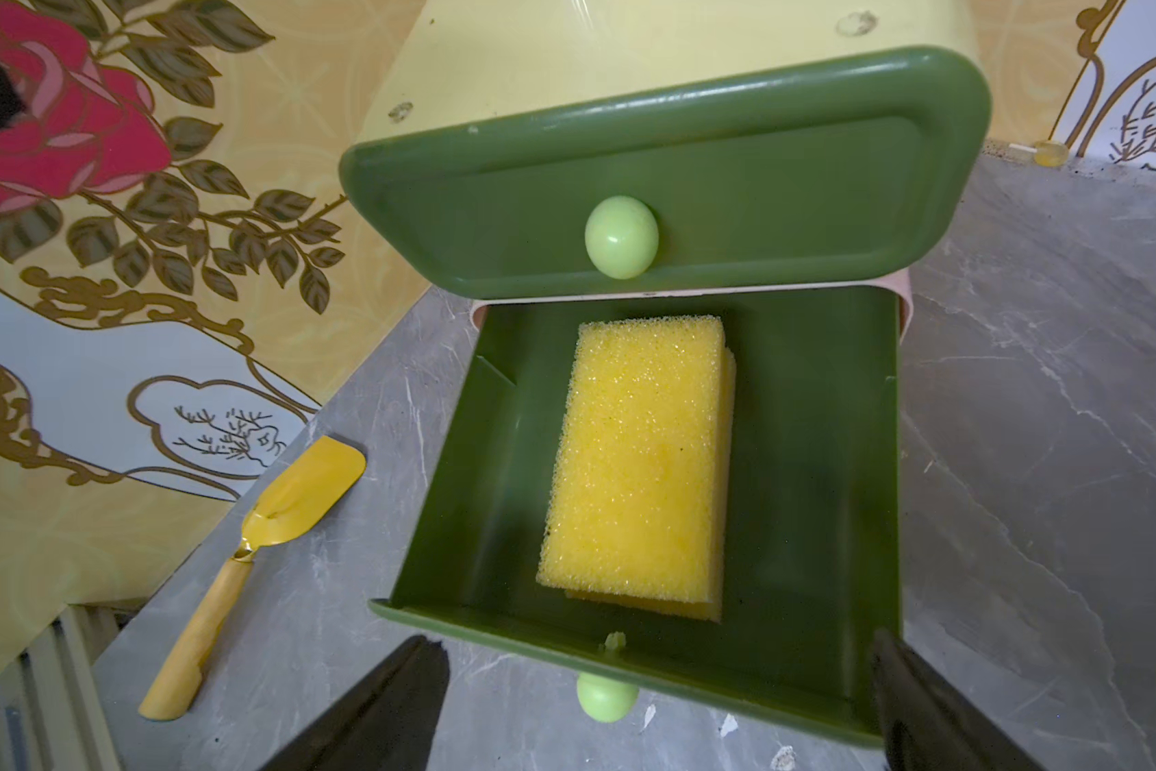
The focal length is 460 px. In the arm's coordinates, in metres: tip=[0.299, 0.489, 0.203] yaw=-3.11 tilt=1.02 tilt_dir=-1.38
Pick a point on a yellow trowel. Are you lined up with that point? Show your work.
Yellow trowel: pixel (305, 491)
Where the gripper would land if lowered straight down: (693, 673)
Gap right in the image ≈ -0.319 m
Gap up in the image ≈ 0.119 m
Image right, in the arm's axes = (cos(yaw), sin(yaw)) = (cos(-3.11), sin(-3.11)) = (-1.000, -0.032)
Image up, in the arm's axes = (-sin(yaw), cos(yaw)) = (0.032, -1.000)
Move = gap right × image right + gap up × image up = -0.319 × (-1.000, -0.032) + 0.119 × (0.032, -1.000) = (0.323, -0.109) m
New position = tip + move = (0.299, 0.489) + (0.323, -0.109) = (0.622, 0.380) m
Distance to move = √(0.323² + (-0.109)²) = 0.341 m
Lined up (within 0.02 m)? 0.341 ≥ 0.02, so no
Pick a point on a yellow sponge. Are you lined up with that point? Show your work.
Yellow sponge: pixel (639, 460)
Where the gripper would land if lowered straight down: (693, 673)
Gap right in the image ≈ -0.021 m
Gap up in the image ≈ 0.075 m
Image right, in the arm's axes = (cos(yaw), sin(yaw)) = (cos(-3.11), sin(-3.11)) = (-1.000, -0.032)
Image up, in the arm's axes = (-sin(yaw), cos(yaw)) = (0.032, -1.000)
Move = gap right × image right + gap up × image up = -0.021 × (-1.000, -0.032) + 0.075 × (0.032, -1.000) = (0.023, -0.074) m
New position = tip + move = (0.299, 0.489) + (0.023, -0.074) = (0.322, 0.415) m
Distance to move = √(0.023² + (-0.074)²) = 0.077 m
Lined up (within 0.02 m)? 0.077 ≥ 0.02, so no
